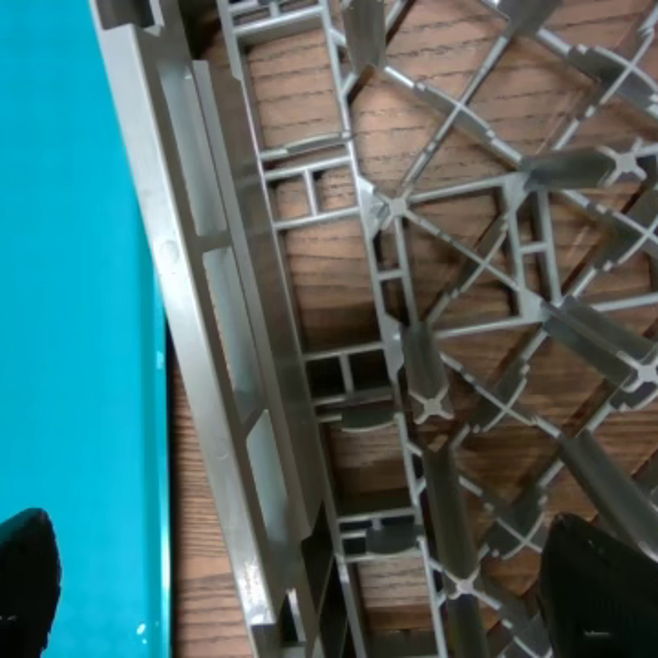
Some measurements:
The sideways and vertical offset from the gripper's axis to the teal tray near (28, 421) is 12.7cm to the left and 8.5cm down.
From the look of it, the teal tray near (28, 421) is 27.8cm from the camera.
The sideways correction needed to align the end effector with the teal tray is 12.7cm to the left.
